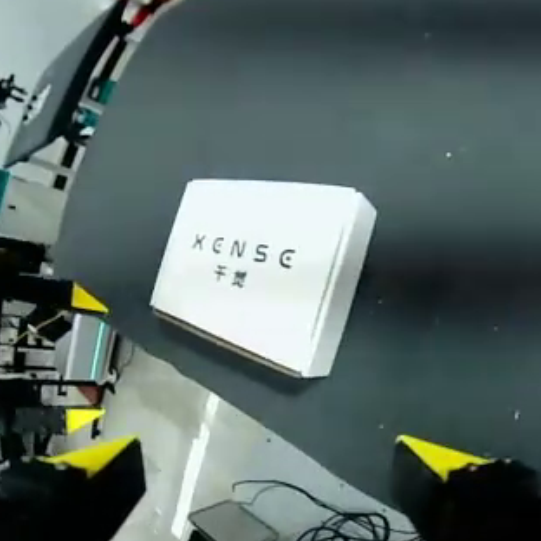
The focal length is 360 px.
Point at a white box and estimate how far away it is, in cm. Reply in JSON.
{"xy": [262, 262], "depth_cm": 30.1}
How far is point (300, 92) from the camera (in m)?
0.35
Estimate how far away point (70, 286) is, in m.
0.27
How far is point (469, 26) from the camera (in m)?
0.24
